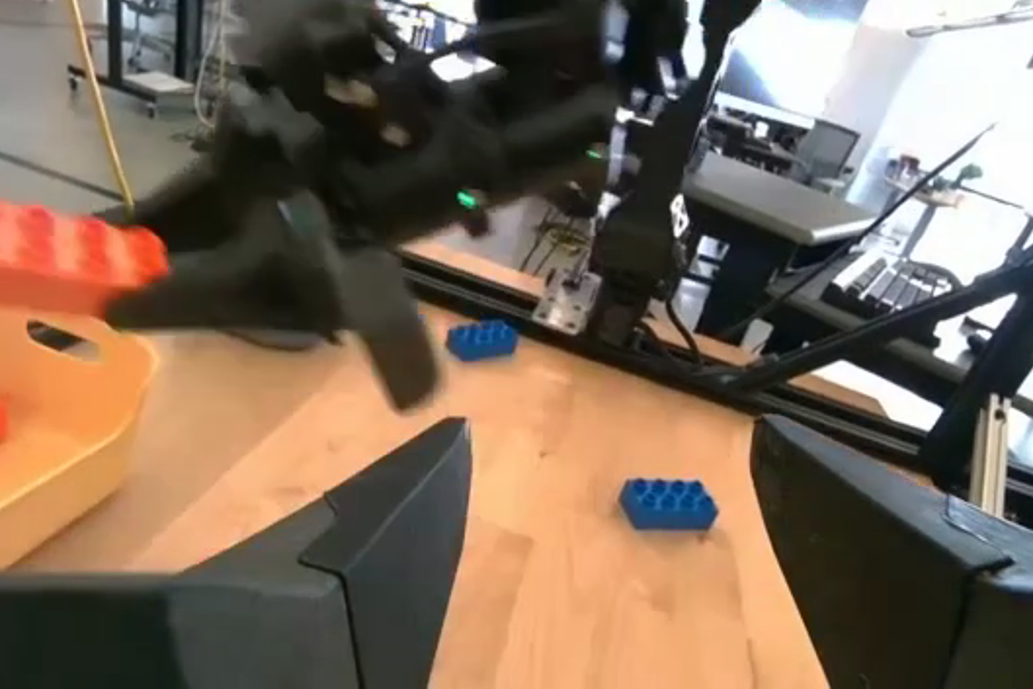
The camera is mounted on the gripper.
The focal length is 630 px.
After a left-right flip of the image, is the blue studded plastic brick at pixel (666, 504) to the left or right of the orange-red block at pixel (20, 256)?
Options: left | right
left
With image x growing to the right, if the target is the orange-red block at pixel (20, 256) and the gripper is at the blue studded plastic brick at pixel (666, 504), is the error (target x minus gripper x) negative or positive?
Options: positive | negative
negative
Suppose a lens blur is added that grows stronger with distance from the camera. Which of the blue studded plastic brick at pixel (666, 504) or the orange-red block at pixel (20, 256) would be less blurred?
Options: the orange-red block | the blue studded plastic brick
the orange-red block
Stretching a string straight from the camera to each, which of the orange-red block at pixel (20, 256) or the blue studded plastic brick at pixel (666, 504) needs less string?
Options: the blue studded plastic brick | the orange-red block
the orange-red block
